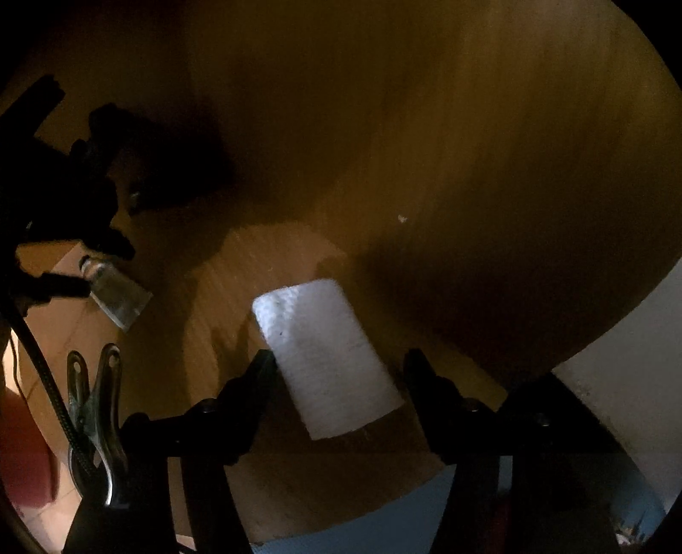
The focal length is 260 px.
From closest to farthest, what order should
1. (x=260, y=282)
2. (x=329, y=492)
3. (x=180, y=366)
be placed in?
(x=329, y=492)
(x=180, y=366)
(x=260, y=282)

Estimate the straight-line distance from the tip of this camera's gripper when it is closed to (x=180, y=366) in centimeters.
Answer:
11.9

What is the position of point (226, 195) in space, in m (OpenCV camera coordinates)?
(-0.125, -0.096, 0.250)

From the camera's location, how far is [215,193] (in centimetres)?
25.3

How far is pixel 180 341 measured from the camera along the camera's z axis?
162mm

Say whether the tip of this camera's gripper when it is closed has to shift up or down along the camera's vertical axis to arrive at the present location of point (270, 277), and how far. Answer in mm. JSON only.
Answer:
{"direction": "up", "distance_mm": 43}

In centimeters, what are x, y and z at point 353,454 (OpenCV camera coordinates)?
(0.6, 9.7, 12.8)

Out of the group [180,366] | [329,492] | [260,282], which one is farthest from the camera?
[260,282]

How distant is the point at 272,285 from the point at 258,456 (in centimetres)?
12.0

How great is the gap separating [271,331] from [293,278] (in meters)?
0.057

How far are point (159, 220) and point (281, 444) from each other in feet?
0.832

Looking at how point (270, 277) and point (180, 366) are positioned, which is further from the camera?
point (270, 277)

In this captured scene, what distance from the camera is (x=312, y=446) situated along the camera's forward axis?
12.9 cm

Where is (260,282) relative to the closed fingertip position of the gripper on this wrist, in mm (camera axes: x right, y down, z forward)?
(-63, -39, 62)

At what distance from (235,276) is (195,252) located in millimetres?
55

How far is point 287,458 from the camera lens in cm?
12.4

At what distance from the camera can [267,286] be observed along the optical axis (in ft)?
0.623

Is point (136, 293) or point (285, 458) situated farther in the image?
point (136, 293)

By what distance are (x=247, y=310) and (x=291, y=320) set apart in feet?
0.156

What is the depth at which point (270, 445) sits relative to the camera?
5.04 inches

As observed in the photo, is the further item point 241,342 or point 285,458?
point 241,342

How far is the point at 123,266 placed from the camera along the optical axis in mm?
194

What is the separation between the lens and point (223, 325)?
0.172 m

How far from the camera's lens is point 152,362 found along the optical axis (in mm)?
150

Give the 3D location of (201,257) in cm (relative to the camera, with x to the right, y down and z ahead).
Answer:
(-12.3, -2.4, 20.3)

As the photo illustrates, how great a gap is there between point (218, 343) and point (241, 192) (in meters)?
0.165
